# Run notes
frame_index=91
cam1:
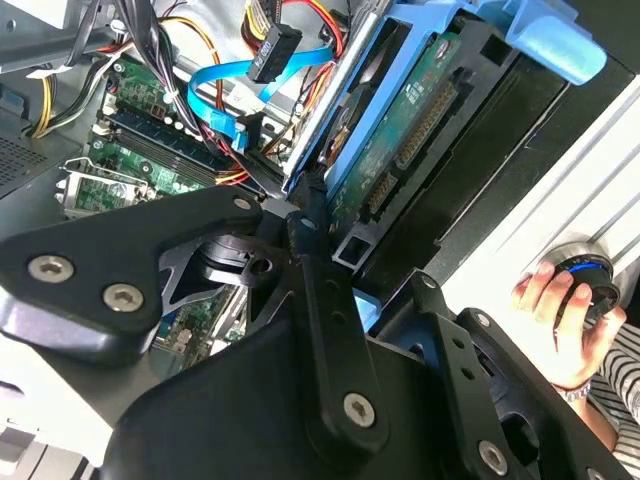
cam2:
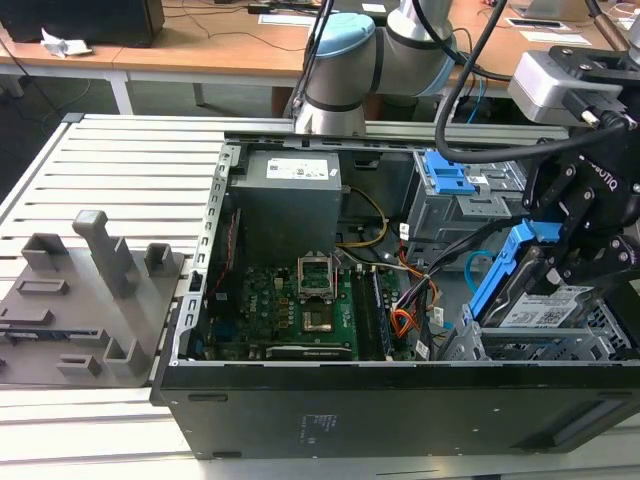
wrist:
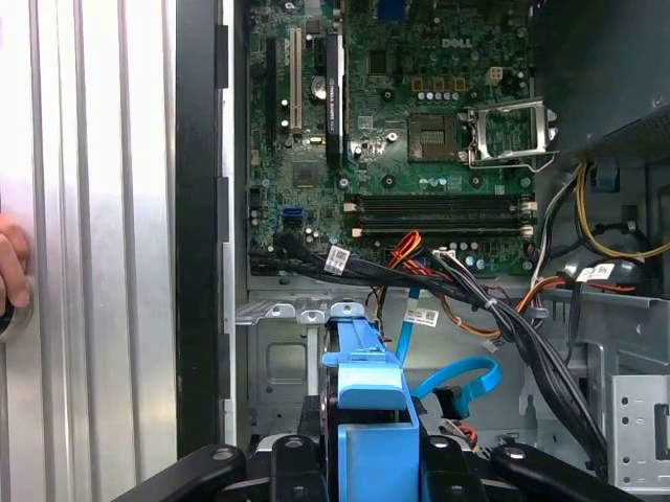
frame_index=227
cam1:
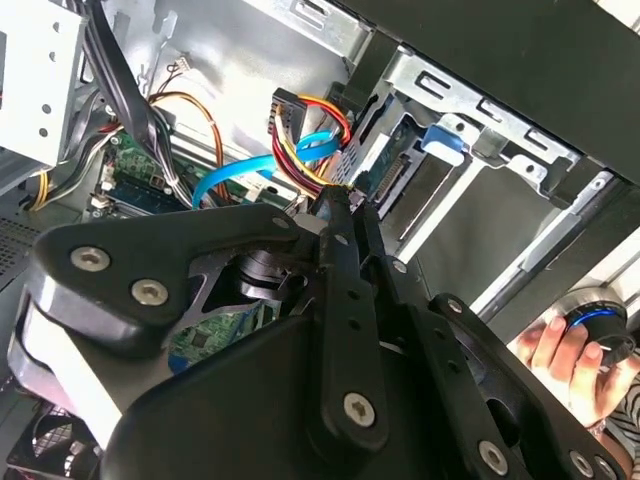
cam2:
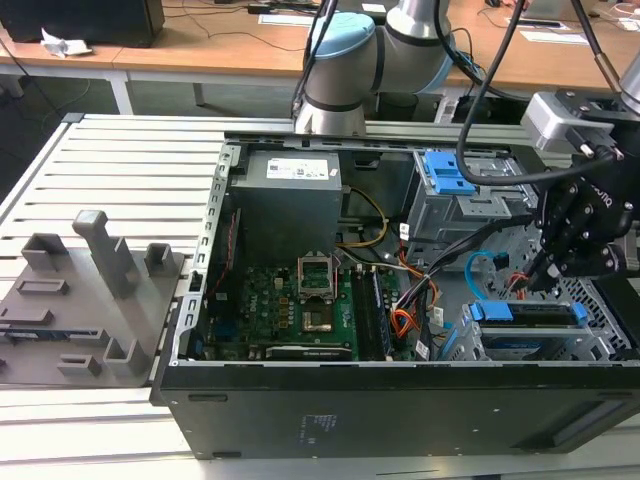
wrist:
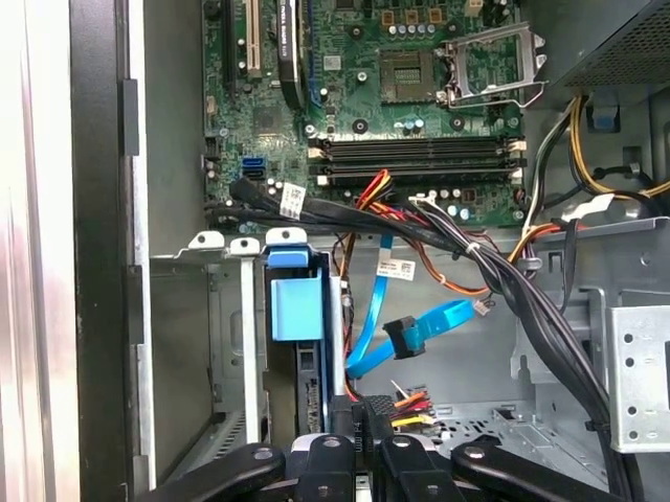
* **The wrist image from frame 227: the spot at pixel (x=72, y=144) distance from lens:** 16.2 centimetres
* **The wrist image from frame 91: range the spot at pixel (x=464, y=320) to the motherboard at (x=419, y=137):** 16.4 centimetres
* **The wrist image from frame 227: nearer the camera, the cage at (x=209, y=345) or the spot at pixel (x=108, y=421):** the spot at pixel (x=108, y=421)
